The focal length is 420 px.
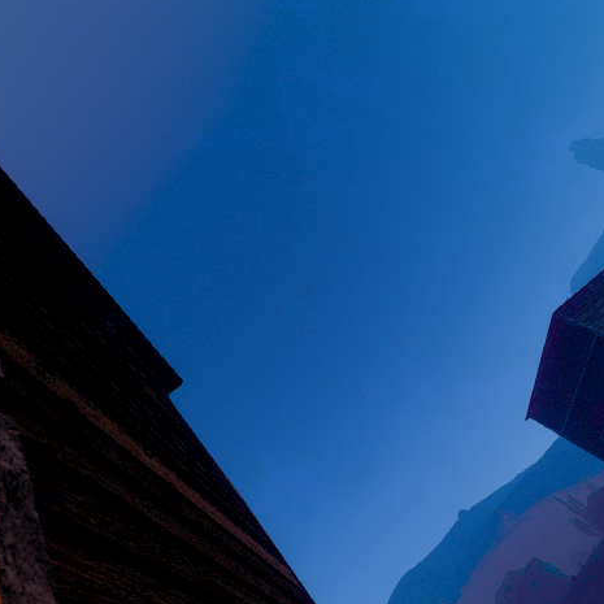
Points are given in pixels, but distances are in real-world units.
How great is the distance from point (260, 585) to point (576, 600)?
4388 centimetres

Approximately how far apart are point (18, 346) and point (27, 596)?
1.24 metres

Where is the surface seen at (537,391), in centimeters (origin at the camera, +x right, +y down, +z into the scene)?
(1406, 546, 2315)

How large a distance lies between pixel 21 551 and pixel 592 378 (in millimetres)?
24911

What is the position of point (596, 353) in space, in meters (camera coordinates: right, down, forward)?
(14.59, 2.66, 19.07)

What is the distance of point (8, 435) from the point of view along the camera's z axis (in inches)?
24.4

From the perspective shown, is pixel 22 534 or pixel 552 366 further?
pixel 552 366

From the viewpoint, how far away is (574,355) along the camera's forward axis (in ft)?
65.9

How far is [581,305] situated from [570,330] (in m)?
1.63

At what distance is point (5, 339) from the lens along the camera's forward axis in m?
1.38

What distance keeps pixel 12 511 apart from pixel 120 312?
4675 millimetres

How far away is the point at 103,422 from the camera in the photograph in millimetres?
1633

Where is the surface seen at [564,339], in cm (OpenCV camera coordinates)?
(1365, 206, 2025)

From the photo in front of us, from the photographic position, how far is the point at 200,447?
4.28m

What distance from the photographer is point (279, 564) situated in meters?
2.93

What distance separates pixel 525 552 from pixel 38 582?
7821 cm

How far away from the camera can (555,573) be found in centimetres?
3998

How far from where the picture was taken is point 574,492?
208 ft

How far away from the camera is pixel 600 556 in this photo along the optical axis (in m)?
32.8
